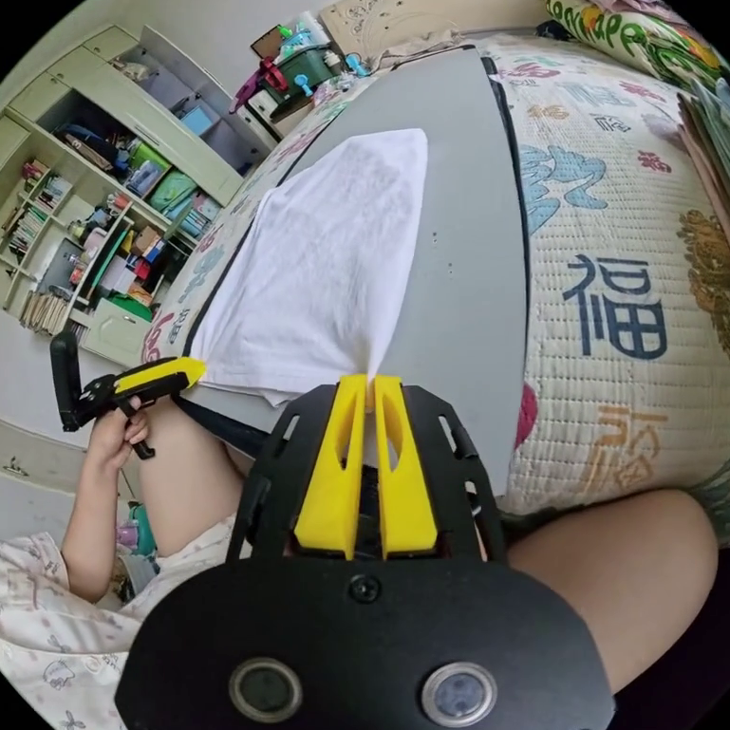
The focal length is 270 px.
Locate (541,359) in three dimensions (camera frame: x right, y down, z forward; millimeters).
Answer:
(135, -6, 180)

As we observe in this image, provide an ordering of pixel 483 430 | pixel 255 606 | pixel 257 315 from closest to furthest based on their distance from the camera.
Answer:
pixel 255 606, pixel 483 430, pixel 257 315

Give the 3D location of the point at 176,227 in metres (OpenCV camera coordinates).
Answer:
(-1.516, -1.140, 1.698)

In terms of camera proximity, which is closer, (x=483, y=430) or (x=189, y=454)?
(x=483, y=430)

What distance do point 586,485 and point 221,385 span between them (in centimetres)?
42.3

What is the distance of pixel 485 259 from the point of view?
21.2 cm

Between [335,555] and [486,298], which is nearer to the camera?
[335,555]

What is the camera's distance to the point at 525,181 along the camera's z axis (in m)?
0.242

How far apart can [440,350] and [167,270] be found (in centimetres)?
317.1

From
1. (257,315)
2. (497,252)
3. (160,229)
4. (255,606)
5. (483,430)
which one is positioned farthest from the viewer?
(160,229)

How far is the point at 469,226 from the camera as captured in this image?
23.4 cm

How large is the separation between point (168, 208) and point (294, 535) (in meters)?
3.165

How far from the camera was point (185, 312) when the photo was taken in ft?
1.911

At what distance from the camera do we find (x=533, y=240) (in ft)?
0.701

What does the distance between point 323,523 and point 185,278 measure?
933 mm

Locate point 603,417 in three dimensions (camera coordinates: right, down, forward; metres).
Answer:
(0.174, 0.034, 0.146)

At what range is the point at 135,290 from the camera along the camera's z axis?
6.811 feet

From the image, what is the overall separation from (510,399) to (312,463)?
14.4cm

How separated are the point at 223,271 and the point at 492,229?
0.549m

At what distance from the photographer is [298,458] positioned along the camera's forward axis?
0.078m

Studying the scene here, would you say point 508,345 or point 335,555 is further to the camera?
point 508,345

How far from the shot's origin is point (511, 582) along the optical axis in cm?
4.0

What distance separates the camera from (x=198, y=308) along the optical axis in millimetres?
535
